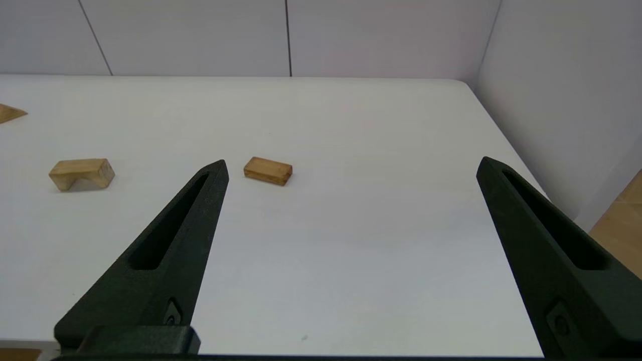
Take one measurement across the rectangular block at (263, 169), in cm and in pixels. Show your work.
Actual size ≈ 5.9 cm
Edge pixels: (246, 165), (290, 176)
Size in pixels = √((290 - 246)² + (176 - 165)²) = 45 px
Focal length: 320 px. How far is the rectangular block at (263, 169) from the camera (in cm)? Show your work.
Depth = focal length × actual size / size in pixels = 320 × 5.9 / 45 = 42.0 cm
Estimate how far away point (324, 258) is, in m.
0.317
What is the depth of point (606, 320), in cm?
6.4
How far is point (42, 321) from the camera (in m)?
0.269
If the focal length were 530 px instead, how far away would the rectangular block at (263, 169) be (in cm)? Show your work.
Depth = focal length × actual size / size in pixels = 530 × 5.9 / 45 = 69.5 cm
